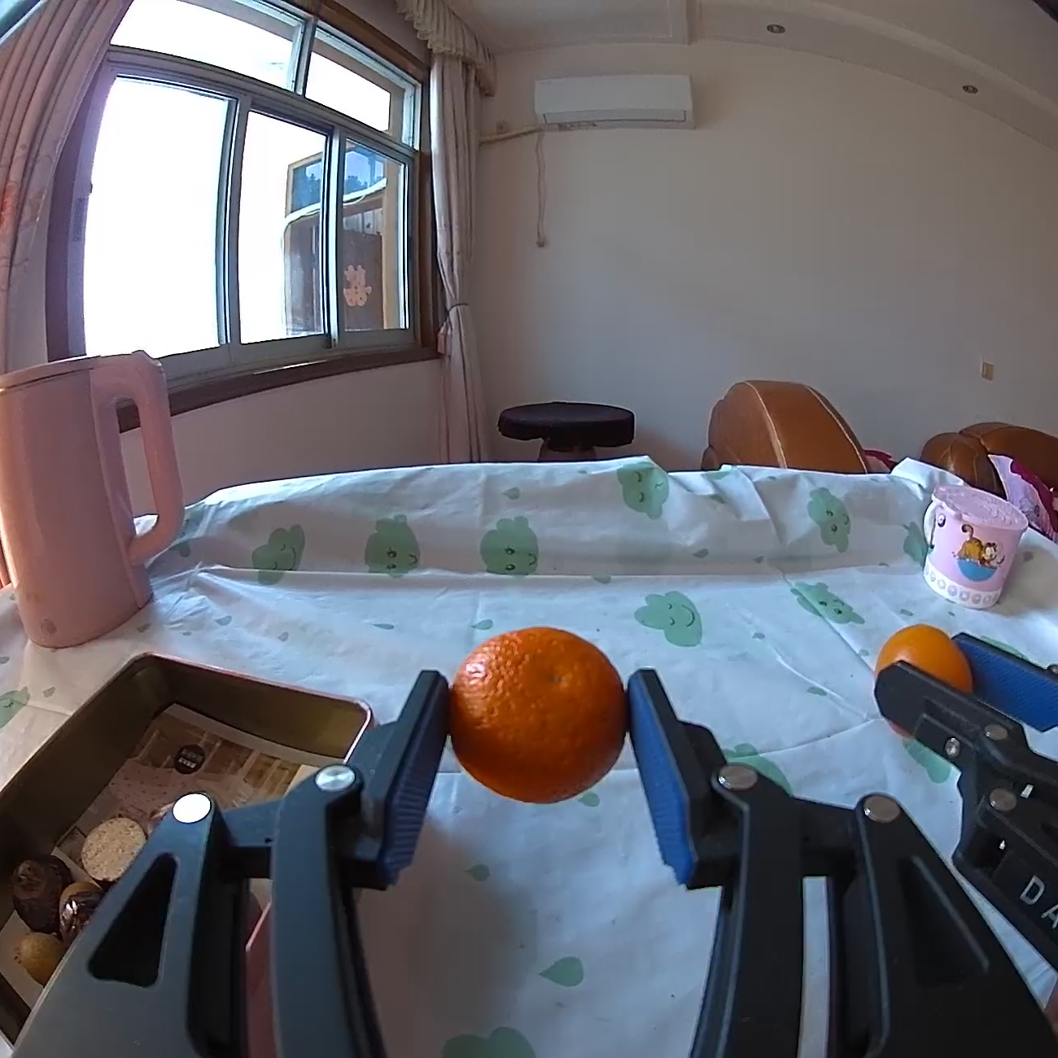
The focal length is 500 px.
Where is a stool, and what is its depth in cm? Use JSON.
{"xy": [571, 427], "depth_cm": 196.1}
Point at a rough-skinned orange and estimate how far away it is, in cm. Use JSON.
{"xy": [539, 706], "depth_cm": 10.7}
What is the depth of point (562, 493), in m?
0.399
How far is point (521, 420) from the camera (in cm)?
201.8
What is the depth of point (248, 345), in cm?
120.8
